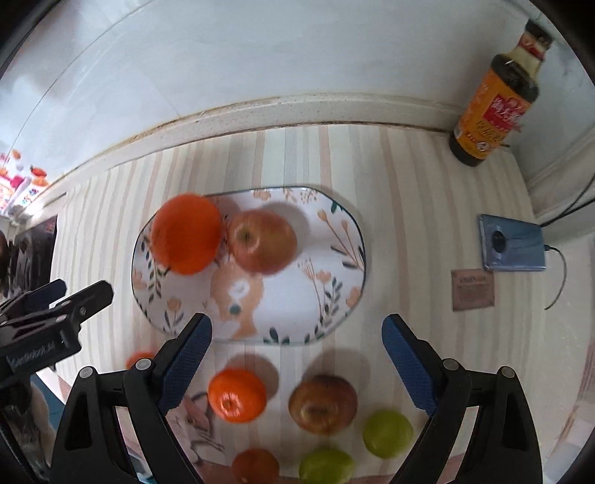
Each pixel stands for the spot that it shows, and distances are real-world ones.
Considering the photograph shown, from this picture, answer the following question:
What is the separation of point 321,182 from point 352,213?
5.2 cm

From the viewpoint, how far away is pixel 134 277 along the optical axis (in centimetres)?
23.7

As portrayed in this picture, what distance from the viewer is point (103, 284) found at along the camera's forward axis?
0.120 m

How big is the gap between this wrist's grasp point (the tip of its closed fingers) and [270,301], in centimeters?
10.8

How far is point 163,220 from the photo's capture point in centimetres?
18.8

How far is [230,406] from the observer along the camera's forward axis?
0.582 feet

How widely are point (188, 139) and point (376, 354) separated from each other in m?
0.382

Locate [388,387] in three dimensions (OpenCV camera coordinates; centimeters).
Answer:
(10.1, 14.6, 20.6)

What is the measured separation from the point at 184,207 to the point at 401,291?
0.236 meters

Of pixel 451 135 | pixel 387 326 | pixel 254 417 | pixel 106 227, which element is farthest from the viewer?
pixel 106 227

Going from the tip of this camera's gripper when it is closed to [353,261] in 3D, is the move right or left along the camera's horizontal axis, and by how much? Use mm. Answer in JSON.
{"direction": "right", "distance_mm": 54}

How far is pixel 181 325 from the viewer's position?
0.742 ft

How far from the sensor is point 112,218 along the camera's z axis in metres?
0.295

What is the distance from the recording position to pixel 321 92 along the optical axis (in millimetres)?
237

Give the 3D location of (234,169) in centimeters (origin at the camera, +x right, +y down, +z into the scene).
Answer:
(-8.0, -10.8, 27.9)

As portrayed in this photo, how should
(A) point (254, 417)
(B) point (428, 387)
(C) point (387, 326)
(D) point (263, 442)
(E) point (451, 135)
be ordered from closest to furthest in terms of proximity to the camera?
(B) point (428, 387) < (C) point (387, 326) < (A) point (254, 417) < (D) point (263, 442) < (E) point (451, 135)

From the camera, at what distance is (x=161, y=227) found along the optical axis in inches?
7.35

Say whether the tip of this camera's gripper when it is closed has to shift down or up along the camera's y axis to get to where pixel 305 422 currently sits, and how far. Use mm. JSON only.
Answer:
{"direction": "down", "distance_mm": 112}

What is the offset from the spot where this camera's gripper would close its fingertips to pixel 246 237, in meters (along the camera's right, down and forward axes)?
(-0.042, -0.049, 0.059)

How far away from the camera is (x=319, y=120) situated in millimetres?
275

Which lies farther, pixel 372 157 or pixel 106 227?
pixel 106 227

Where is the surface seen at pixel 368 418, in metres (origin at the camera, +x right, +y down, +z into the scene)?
(0.081, 0.186, 0.201)

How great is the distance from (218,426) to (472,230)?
1.320 feet

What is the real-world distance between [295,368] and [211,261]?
0.490 feet

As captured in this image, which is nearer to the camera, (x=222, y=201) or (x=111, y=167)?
(x=222, y=201)

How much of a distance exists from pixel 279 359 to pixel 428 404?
0.627ft

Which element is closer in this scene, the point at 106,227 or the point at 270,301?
the point at 270,301
